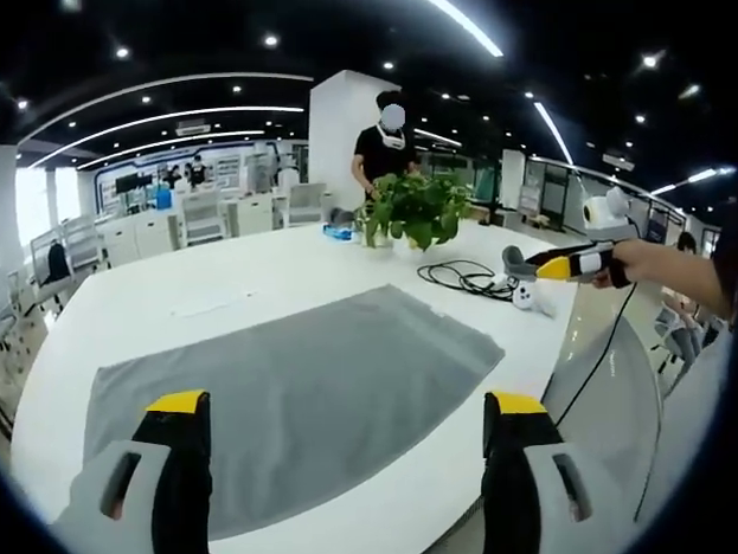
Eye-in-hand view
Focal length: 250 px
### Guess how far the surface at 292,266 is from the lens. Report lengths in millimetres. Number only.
736

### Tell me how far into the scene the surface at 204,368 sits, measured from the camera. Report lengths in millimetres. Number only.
324

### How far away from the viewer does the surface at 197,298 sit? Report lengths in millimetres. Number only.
522

